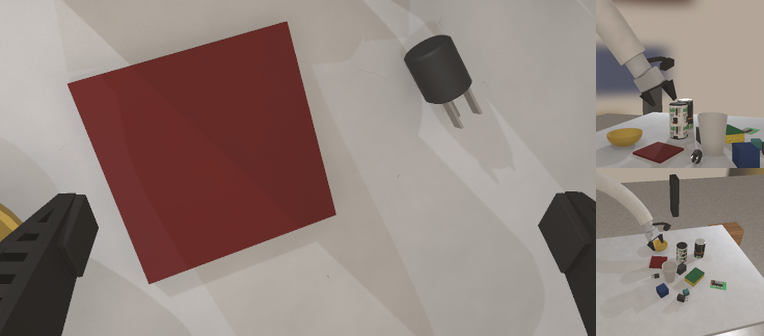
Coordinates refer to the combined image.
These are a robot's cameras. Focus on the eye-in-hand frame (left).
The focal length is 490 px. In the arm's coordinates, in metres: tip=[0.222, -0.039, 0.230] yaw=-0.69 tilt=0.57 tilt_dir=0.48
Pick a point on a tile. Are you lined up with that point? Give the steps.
Tile: pixel (207, 149)
Going straight down, the gripper lands at: (230, 123)
Error right in the picture ≈ -0.010 m
Error up in the picture ≈ -0.012 m
Picture right, in the arm's axes = (cos(yaw), sin(yaw)) = (cos(-0.69), sin(-0.69)) = (0.771, -0.637)
Picture up, in the arm's axes = (-sin(yaw), cos(yaw)) = (0.637, 0.771)
Move = error right * picture right + error up * picture up = -0.010 * (0.771, -0.637) + (-0.012) * (0.637, 0.771) = (-0.015, -0.003) m
New position = tip + move = (0.222, -0.039) + (-0.015, -0.003) = (0.207, -0.042) m
Distance to move = sqrt((-0.015)^2 + (-0.003)^2) = 0.015 m
Lined up (within 0.02 m)? 0.015 < 0.02, so yes
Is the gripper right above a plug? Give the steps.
Plug: pixel (441, 75)
Going straight down, the gripper lands at: (230, 123)
Error right in the picture ≈ 0.102 m
Error up in the picture ≈ 0.023 m
Picture right, in the arm's axes = (cos(yaw), sin(yaw)) = (cos(-0.69), sin(-0.69)) = (0.771, -0.637)
Picture up, in the arm's axes = (-sin(yaw), cos(yaw)) = (0.637, 0.771)
Move = error right * picture right + error up * picture up = 0.102 * (0.771, -0.637) + 0.023 * (0.637, 0.771) = (0.093, -0.047) m
New position = tip + move = (0.222, -0.039) + (0.093, -0.047) = (0.315, -0.086) m
Distance to move = sqrt(0.093^2 + (-0.047)^2) = 0.104 m
Lined up (within 0.02 m)? 0.104 >= 0.02, so no
